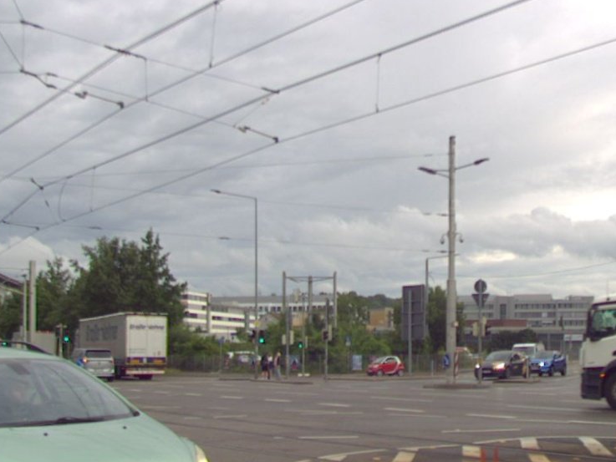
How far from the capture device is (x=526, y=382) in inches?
1642

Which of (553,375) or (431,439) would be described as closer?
(431,439)

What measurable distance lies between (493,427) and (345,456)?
236 inches

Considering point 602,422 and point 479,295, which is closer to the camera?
point 602,422

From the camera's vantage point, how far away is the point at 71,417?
6862 millimetres

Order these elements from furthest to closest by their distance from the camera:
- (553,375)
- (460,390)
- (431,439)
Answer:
(553,375) > (460,390) > (431,439)

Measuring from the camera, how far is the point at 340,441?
14878 mm

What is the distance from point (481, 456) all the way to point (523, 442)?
156 centimetres

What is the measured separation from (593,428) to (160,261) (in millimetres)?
61957

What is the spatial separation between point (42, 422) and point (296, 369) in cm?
6131

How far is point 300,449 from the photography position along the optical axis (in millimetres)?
13305

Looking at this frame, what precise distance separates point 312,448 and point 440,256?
23.2m

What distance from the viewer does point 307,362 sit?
224 feet

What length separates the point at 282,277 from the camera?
231 ft

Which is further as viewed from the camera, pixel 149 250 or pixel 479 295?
pixel 149 250

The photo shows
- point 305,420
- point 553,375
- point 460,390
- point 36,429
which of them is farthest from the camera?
point 553,375

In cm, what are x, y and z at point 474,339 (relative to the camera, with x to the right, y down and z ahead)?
(763, 480, 3746)

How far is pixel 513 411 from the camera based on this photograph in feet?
74.1

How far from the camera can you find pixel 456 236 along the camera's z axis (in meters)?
36.2

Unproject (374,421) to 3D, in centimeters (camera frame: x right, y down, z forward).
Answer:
(158, 436, 1926)

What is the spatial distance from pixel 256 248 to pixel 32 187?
26089mm

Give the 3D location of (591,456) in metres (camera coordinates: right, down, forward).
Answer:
(4.16, 3.20, 11.75)

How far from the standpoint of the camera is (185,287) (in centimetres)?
7588
